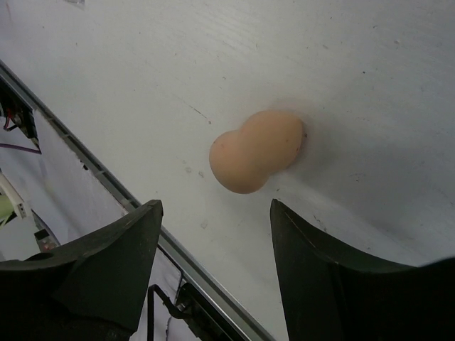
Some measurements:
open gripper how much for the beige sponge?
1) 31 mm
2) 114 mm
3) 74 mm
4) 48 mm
1
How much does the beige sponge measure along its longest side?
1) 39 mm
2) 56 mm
2
